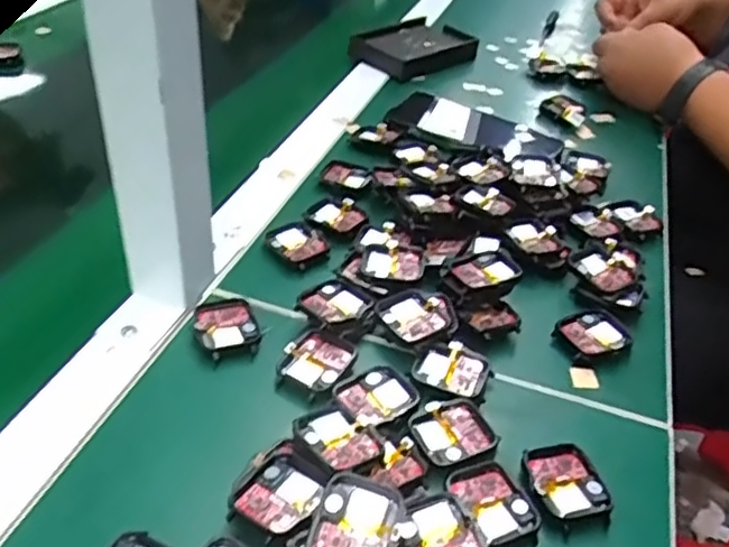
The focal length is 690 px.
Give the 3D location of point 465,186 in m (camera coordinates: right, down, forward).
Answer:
(0.079, -0.068, 0.542)

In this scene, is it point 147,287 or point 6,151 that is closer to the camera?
point 147,287

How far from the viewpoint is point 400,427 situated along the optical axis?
1.232 feet

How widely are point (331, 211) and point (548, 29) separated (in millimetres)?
571

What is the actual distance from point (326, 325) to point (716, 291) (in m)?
0.49

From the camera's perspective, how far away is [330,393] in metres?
0.39

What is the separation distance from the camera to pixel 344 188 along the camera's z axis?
564 mm

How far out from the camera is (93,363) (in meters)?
0.40

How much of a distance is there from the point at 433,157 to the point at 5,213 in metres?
0.90

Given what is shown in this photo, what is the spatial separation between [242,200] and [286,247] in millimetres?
82

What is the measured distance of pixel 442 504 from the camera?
1.083 feet

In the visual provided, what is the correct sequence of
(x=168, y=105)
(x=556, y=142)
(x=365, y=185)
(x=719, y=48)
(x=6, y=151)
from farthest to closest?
(x=6, y=151) → (x=719, y=48) → (x=556, y=142) → (x=365, y=185) → (x=168, y=105)

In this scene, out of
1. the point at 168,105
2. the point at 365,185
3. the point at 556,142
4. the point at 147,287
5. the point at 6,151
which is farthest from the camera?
the point at 6,151

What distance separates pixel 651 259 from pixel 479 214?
137mm

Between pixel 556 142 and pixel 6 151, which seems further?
pixel 6 151

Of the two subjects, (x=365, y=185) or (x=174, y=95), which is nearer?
(x=174, y=95)

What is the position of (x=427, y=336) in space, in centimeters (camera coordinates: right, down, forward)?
(3.8, 3.8, 41.8)

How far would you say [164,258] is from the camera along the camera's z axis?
1.373ft

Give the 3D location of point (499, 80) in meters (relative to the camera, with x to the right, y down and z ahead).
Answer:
(0.160, -0.229, 0.823)

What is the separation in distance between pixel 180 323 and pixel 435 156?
28.7cm

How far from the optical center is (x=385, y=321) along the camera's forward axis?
0.43 m

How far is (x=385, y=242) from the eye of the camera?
0.50 m

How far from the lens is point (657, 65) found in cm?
76.5
